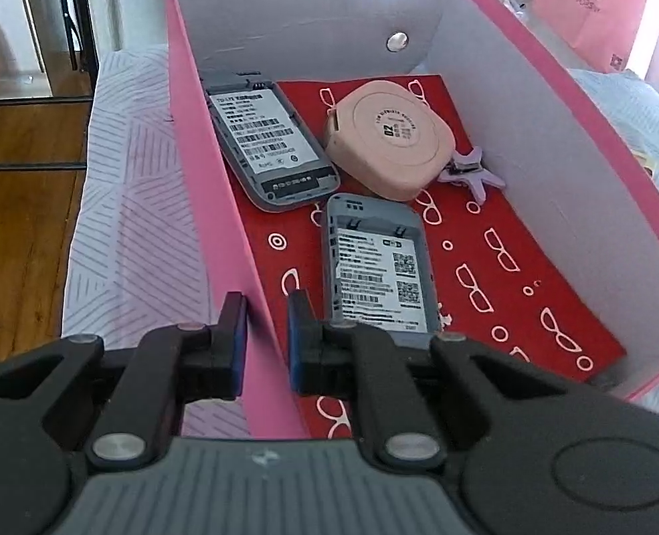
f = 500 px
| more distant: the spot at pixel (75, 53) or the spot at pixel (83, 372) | spot at pixel (75, 53) |
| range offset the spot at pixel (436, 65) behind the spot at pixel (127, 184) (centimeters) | 7.7 |
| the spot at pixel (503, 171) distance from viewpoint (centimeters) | 31.7 |
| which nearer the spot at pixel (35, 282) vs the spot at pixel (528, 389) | spot at pixel (528, 389) |
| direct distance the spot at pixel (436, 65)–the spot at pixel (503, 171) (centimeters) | 10.5 |
